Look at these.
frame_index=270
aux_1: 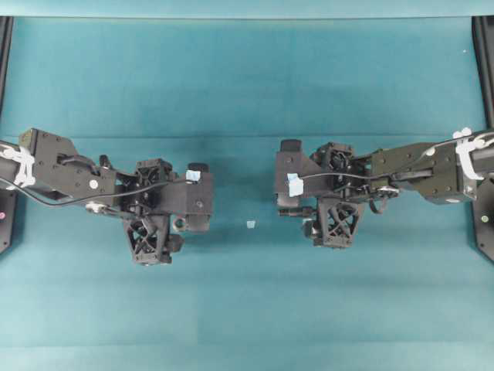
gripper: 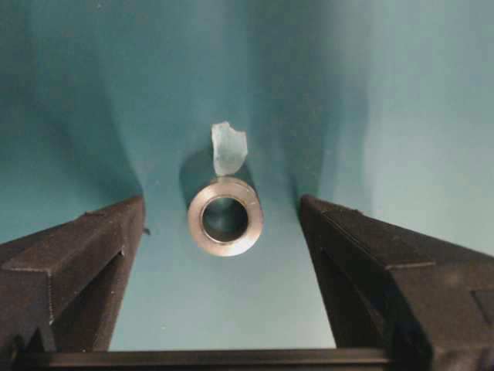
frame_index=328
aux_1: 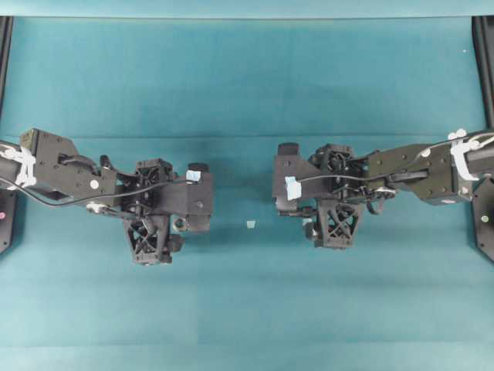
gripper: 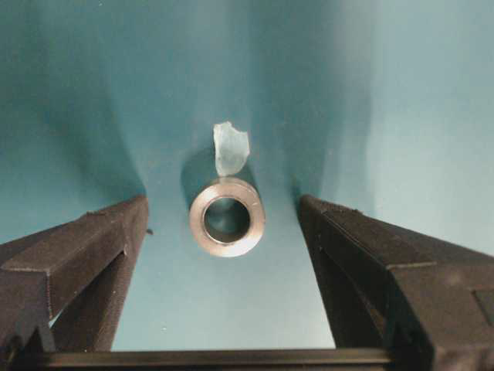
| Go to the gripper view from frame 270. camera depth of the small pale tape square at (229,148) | 17cm. |
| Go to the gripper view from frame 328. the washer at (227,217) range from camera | 17cm. |
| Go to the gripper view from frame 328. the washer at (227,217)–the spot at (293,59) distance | 6cm. |
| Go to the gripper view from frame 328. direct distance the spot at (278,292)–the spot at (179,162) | 6cm. |
